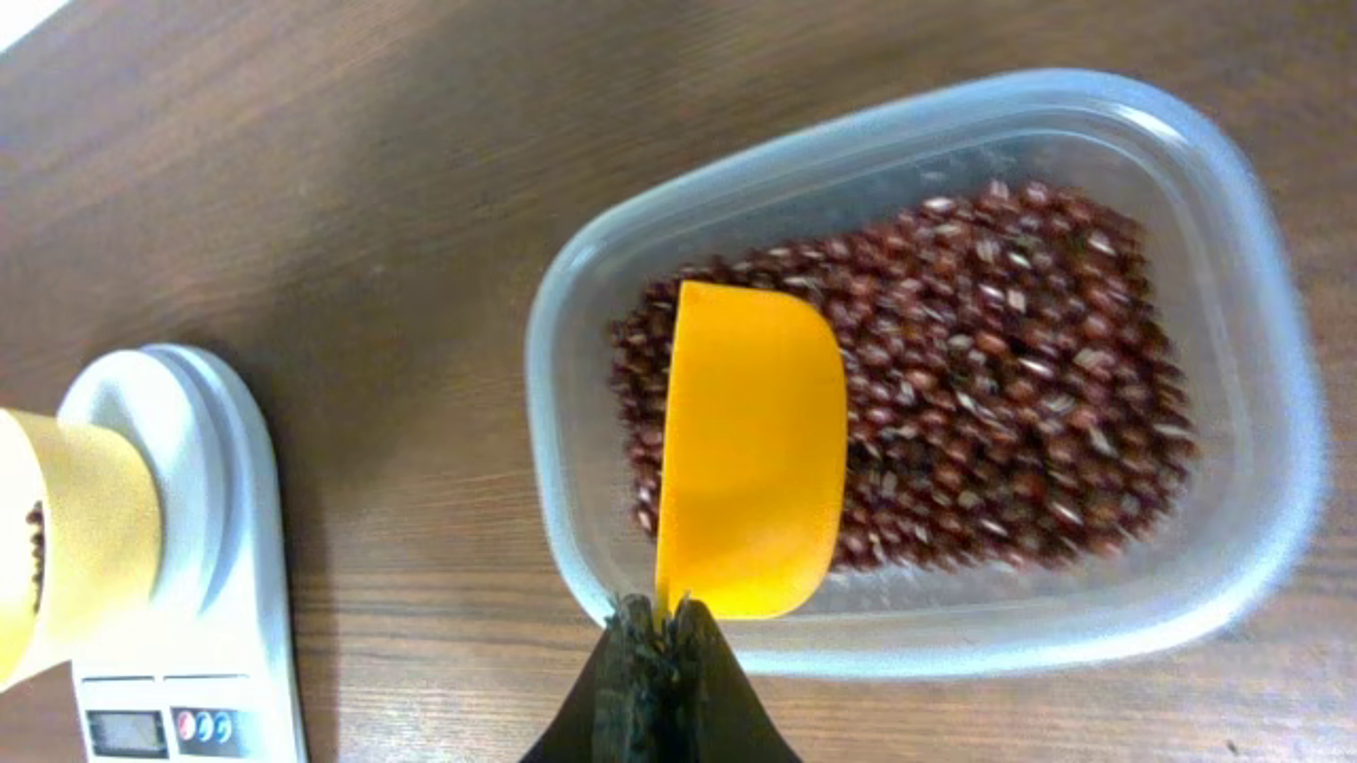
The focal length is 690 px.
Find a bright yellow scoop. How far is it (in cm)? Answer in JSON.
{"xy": [755, 412], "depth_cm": 11.1}
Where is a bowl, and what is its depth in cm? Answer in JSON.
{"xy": [1090, 130], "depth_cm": 13.7}
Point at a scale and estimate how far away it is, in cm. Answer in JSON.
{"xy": [185, 685], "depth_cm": 32.0}
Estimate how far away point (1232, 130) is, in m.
0.18
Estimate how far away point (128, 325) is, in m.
0.40
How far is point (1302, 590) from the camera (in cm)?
17.1
